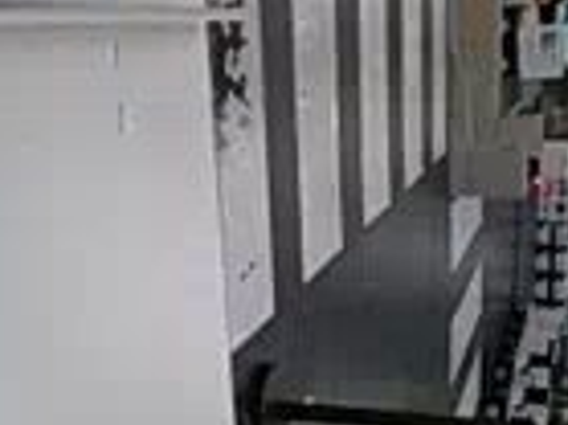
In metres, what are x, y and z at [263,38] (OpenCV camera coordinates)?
(-0.069, -0.555, 2.905)

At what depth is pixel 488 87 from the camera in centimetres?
726.5

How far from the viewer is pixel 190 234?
2.087 feet

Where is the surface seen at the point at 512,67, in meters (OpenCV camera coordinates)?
(2.277, -1.435, 9.032)

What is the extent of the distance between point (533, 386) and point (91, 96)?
1003.7cm

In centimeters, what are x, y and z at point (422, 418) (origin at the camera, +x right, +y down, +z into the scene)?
(44.3, 66.5, 281.1)

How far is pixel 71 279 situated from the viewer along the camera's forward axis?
0.494 m

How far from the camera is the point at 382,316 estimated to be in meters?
4.695

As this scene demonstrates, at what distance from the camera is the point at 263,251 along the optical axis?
2952 millimetres

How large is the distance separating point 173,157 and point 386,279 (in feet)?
13.744

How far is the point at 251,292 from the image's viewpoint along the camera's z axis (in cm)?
284.8

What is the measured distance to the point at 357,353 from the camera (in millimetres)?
4211

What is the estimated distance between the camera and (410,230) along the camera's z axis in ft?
17.491

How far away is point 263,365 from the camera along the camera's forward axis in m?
2.972
